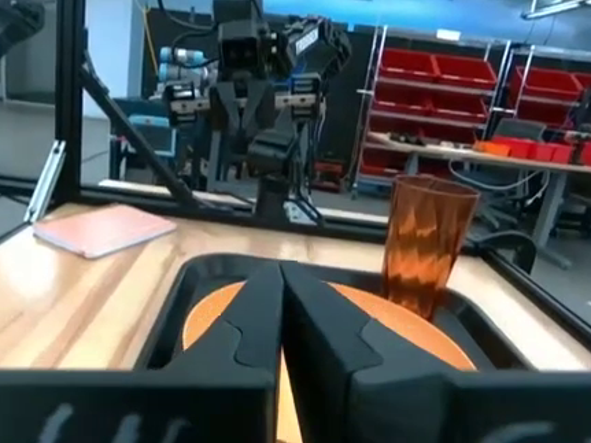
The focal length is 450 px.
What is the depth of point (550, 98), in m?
3.59
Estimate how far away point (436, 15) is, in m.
4.52
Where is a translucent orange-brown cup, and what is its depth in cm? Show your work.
Position in the image: (433, 205)
Opposite edges: (388, 231), (456, 256)
Span in pixels = sqrt((456 - 388)^2 + (256 - 231)^2) = 72 px
Actual span ≈ 7.3 cm
Depth = focal length * actual span / span in pixels = 450 * 7.3 / 72 = 45.6 cm
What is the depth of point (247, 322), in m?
0.07
